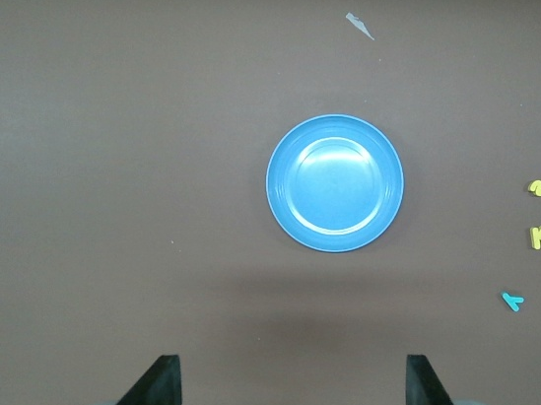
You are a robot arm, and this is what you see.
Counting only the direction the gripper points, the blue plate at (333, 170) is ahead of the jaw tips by 40.9 cm.
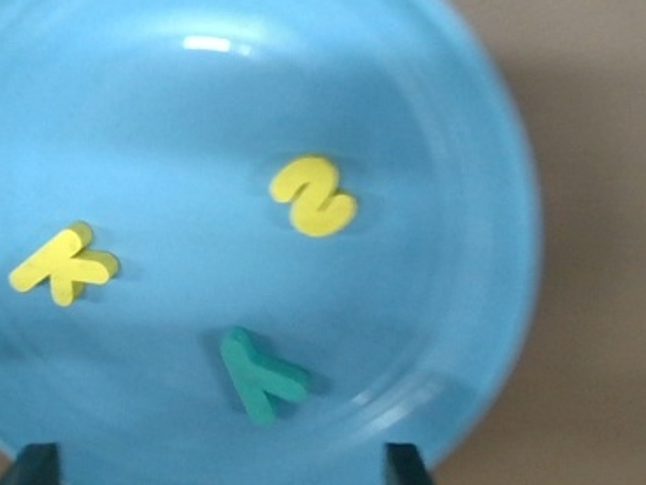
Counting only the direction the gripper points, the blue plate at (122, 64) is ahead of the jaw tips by 4.3 cm.
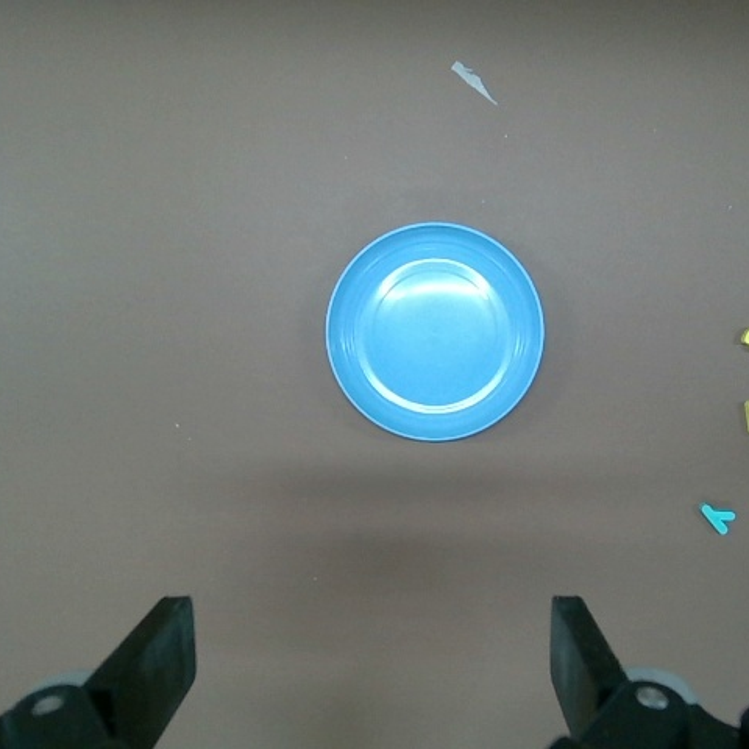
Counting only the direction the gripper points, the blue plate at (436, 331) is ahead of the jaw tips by 40.6 cm.
